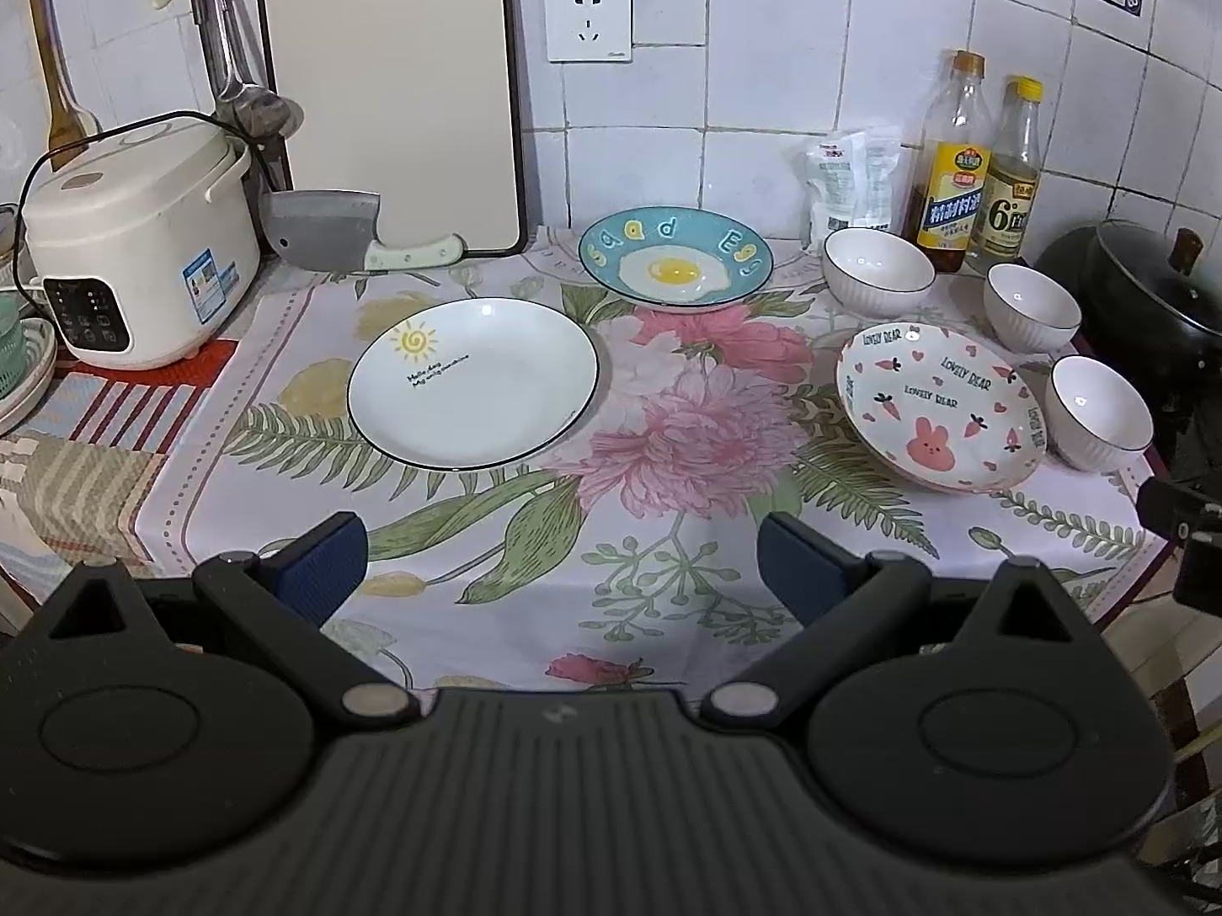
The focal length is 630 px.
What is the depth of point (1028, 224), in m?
0.65
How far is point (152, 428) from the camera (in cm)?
53.7
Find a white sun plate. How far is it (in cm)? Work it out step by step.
Pixel: (475, 382)
Edges: (346, 397), (601, 371)
Size in pixels = √((601 − 346)² + (397 − 371)²) = 256 px
Real size ≈ 22.3 cm
Distance from the camera = focal length × real size ÷ size in pixels = 630 × 22.3 ÷ 256 = 54.9 cm
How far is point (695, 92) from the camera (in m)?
0.61
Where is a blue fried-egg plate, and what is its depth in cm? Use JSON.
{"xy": [674, 258], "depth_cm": 67.7}
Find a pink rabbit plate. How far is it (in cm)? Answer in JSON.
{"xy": [939, 417], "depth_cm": 49.4}
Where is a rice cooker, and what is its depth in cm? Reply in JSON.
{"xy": [141, 239], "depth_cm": 48.8}
